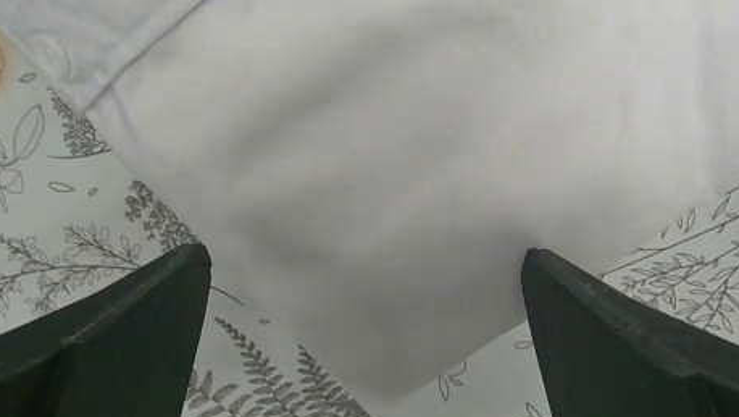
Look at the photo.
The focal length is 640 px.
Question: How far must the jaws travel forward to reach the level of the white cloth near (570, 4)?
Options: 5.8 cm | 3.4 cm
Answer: 3.4 cm

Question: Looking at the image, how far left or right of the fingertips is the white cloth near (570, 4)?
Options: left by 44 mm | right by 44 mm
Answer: right by 44 mm

